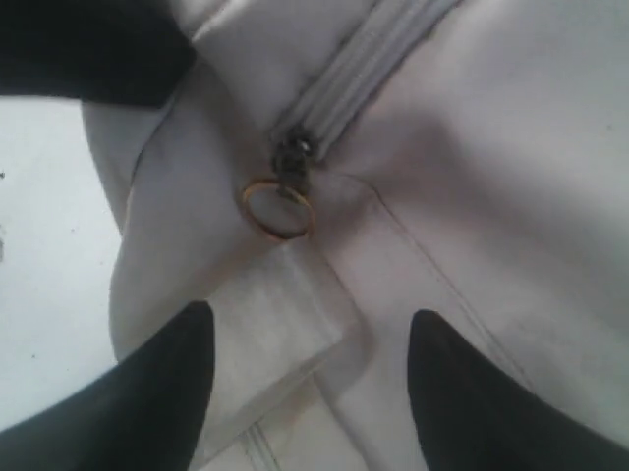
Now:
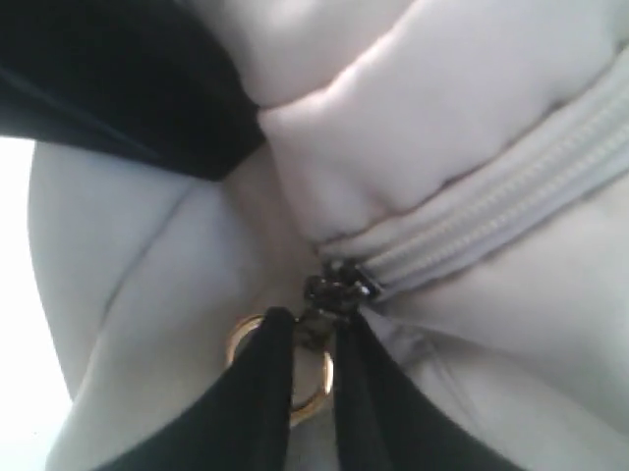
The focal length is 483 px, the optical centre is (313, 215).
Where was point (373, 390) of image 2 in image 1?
on the gripper
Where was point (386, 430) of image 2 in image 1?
on the gripper
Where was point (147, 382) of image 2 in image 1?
[170, 226]
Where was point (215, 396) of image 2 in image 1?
on the gripper
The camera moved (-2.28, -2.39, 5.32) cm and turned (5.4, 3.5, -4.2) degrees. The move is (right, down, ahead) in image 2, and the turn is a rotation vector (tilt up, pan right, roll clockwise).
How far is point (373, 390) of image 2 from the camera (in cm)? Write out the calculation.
Match in image 1: it moves with the camera, so can't triangulate
Depth ≈ 8.1 cm
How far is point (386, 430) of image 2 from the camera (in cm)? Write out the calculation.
Match in image 1: it moves with the camera, so can't triangulate
Depth ≈ 6.9 cm
